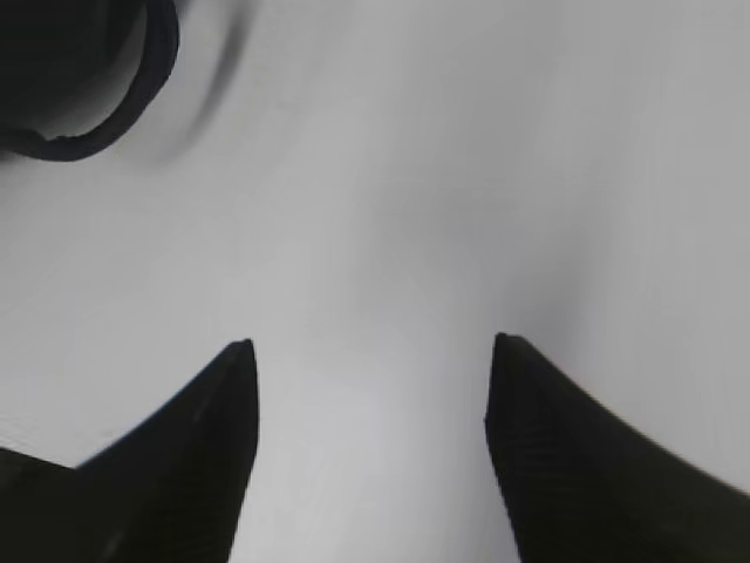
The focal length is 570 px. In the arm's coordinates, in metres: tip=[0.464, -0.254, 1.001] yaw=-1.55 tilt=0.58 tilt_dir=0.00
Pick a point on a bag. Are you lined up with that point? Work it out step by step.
Bag: pixel (59, 43)
Where the gripper would land: (360, 359)
Offset right in the image ≈ -0.154 m
Offset up in the image ≈ 0.161 m
Image right, in the arm's axes = (cos(yaw), sin(yaw)) = (cos(-1.55), sin(-1.55)) = (0.021, -1.000)
Image up, in the arm's axes = (-sin(yaw), cos(yaw)) = (1.000, 0.021)
Move = offset right · image right + offset up · image up = -0.154 · (0.021, -1.000) + 0.161 · (1.000, 0.021) = (0.158, 0.157) m
New position = tip + move = (0.464, -0.254) + (0.158, 0.157) = (0.622, -0.097) m
Length of the move = √(0.158² + 0.157²) = 0.223 m
Lined up (within 0.02 m)? 0.223 ≥ 0.02, so no
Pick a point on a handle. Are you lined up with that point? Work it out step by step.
Handle: pixel (162, 24)
Where the gripper would land: (360, 359)
Offset right in the image ≈ -0.093 m
Offset up in the image ≈ 0.156 m
Image right, in the arm's axes = (cos(yaw), sin(yaw)) = (cos(-1.55), sin(-1.55)) = (0.021, -1.000)
Image up, in the arm's axes = (-sin(yaw), cos(yaw)) = (1.000, 0.021)
Move = offset right · image right + offset up · image up = -0.093 · (0.021, -1.000) + 0.156 · (1.000, 0.021) = (0.154, 0.096) m
New position = tip + move = (0.464, -0.254) + (0.154, 0.096) = (0.618, -0.158) m
Length of the move = √(0.154² + 0.096²) = 0.181 m
Lined up (within 0.02 m)? 0.181 ≥ 0.02, so no
